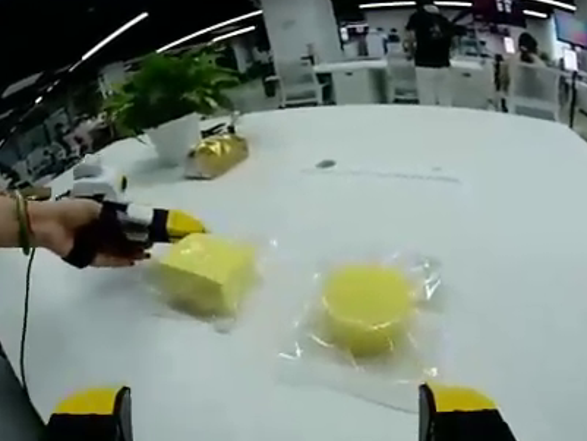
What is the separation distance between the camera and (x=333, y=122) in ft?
2.937

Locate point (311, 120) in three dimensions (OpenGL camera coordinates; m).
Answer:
(0.058, 0.320, -0.955)

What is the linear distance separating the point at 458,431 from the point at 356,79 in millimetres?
3247

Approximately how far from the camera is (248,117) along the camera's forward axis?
3.962 feet

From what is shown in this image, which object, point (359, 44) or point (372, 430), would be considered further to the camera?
point (359, 44)

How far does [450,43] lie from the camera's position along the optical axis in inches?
83.14

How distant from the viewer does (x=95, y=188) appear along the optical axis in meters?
0.329

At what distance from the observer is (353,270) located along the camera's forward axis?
27.0 cm

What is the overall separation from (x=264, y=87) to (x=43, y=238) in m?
4.532

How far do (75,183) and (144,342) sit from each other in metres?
0.217

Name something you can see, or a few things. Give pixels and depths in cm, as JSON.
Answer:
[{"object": "square silicone block", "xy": [205, 271], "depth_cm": 29.9}, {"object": "round silicone block", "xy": [368, 305], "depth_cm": 23.5}]

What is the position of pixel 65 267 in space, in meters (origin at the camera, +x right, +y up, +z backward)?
(-0.432, -0.077, -0.466)

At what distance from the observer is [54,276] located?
0.448m

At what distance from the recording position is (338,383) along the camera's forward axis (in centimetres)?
21.5

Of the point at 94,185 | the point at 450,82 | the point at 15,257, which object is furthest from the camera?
the point at 450,82

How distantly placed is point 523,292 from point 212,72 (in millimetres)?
828

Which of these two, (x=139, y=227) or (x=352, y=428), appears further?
(x=139, y=227)

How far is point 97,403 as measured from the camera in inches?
2.82
